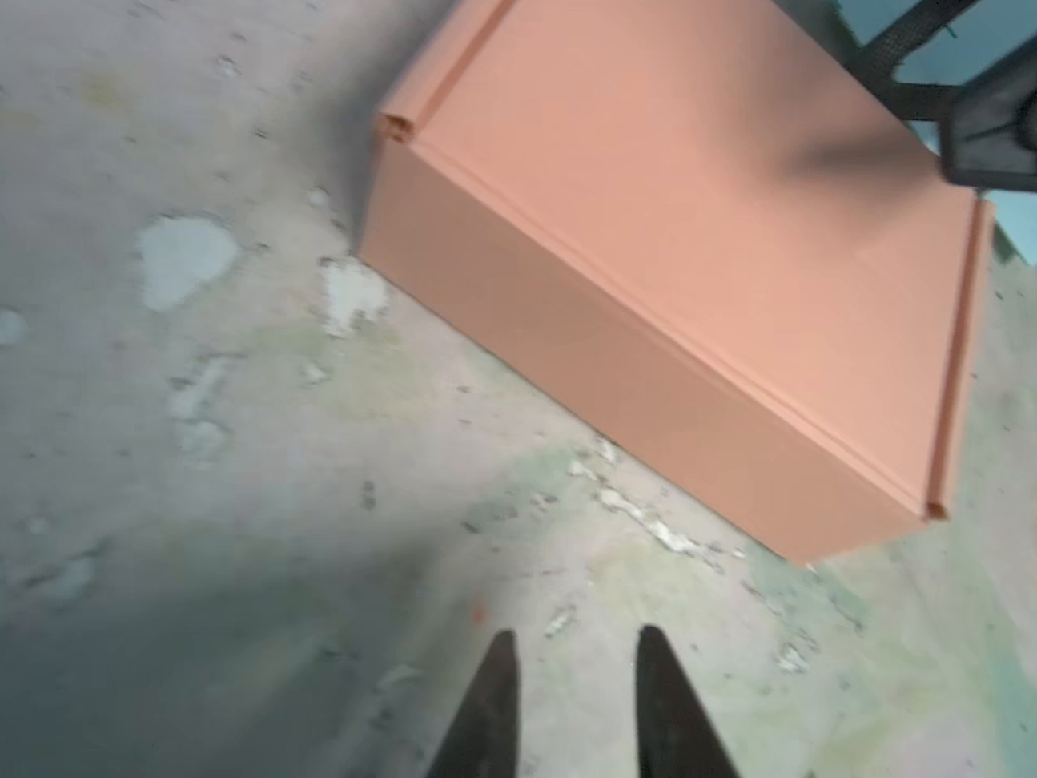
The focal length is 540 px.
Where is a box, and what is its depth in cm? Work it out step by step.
Location: (666, 211)
Edge pixels: (444, 23), (963, 417)
Span in the image = √((963 − 444)² + (417 − 23)²) = 652 px
True span ≈ 14.3 cm
Depth = focal length × true span ÷ span in the image = 540 × 14.3 ÷ 652 = 11.8 cm
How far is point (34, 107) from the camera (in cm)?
11.7
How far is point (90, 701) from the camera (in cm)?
10.0
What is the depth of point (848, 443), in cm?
11.8
